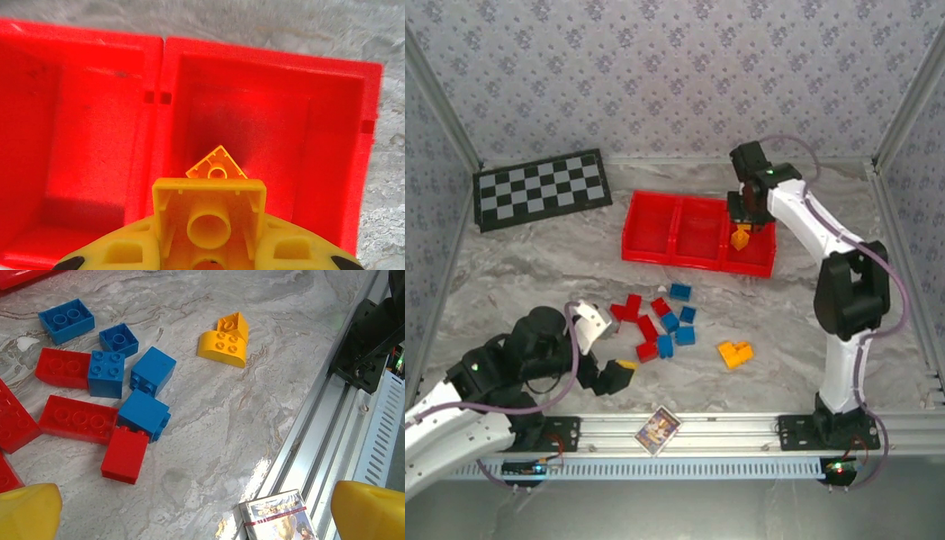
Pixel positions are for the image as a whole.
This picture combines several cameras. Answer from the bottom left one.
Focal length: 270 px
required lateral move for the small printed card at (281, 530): right
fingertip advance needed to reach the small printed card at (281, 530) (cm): 10.0
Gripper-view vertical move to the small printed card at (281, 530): down
